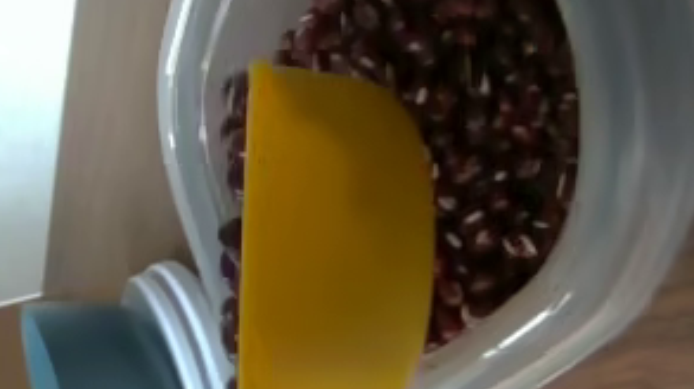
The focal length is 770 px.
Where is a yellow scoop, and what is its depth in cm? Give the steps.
Location: (337, 219)
Opposite edges: (243, 273), (430, 281)
Size in the image = sqrt((430 - 243)**2 + (281 - 273)**2) = 187 px
Real size ~ 2.6 cm
Distance from the camera = focal length * real size / size in the image = 770 * 2.6 / 187 = 10.7 cm
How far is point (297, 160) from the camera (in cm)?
10.4
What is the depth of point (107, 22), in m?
0.56
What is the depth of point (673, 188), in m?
0.09
